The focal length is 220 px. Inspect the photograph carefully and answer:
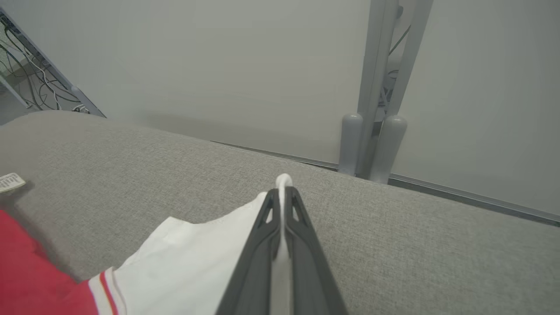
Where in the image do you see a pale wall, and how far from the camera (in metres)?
(218,66), 0.445 metres

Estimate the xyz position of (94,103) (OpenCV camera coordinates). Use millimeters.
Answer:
(-689, -266, 786)

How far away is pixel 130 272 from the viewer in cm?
14.4

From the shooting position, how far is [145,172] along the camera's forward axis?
0.218m

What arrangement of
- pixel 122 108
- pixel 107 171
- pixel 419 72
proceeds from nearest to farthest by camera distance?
1. pixel 107 171
2. pixel 419 72
3. pixel 122 108

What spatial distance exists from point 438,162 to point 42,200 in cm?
57.7

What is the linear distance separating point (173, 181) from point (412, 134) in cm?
39.2

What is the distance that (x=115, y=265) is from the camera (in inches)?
5.91

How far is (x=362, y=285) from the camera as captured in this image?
124 millimetres

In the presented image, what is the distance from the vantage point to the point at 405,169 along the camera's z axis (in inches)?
17.52

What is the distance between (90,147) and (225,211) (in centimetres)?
22.9

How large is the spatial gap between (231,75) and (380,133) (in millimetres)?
321

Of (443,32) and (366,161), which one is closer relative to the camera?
(443,32)

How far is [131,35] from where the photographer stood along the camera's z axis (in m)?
0.474

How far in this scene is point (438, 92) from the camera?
317 mm

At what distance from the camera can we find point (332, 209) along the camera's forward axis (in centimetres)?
16.3

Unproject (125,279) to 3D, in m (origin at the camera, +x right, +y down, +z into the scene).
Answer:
(-0.102, 0.070, 0.140)

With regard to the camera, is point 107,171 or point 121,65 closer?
point 107,171
